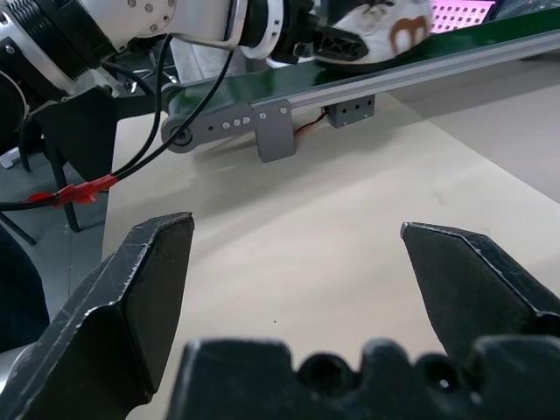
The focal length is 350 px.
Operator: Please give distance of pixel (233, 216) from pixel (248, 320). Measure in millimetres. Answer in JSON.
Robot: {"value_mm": 117}
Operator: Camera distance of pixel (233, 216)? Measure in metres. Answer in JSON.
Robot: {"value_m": 0.33}
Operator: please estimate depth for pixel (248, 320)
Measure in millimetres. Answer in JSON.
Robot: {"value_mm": 239}
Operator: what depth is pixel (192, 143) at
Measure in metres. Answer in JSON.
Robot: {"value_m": 0.35}
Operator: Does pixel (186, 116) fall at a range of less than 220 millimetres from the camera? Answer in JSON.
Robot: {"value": false}
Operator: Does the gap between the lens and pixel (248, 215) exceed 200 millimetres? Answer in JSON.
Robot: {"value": true}
